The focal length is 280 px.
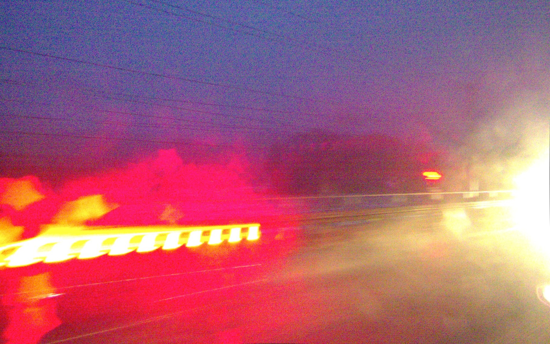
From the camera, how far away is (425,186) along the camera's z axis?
12614 millimetres

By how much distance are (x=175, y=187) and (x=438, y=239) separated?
6.93m

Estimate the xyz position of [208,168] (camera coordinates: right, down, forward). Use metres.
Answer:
(-0.62, -0.04, 2.54)

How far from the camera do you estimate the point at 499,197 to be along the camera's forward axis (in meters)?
12.2

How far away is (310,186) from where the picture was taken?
253 ft

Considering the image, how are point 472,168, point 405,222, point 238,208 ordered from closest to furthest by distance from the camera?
point 238,208, point 405,222, point 472,168

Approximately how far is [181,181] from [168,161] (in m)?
0.19

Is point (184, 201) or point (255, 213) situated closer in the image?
point (184, 201)

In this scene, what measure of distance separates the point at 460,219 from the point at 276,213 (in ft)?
33.1

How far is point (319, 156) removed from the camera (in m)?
24.4

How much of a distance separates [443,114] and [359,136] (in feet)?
21.0

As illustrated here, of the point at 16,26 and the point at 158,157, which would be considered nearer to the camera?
the point at 16,26

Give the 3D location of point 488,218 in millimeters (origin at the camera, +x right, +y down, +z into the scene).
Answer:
(7783, 1579, 10361)

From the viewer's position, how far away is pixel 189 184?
2.33 m

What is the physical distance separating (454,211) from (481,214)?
36.9 inches

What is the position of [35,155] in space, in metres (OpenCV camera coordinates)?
(-1.78, -0.13, 2.08)

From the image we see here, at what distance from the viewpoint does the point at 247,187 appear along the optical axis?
2.61 m

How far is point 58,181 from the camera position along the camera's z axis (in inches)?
65.5

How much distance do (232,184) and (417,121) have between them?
17.9m

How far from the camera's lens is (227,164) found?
2.72 m

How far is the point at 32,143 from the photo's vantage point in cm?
174

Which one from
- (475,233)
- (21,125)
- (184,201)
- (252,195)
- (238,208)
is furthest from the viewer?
(475,233)

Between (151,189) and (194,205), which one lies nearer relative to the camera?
(194,205)
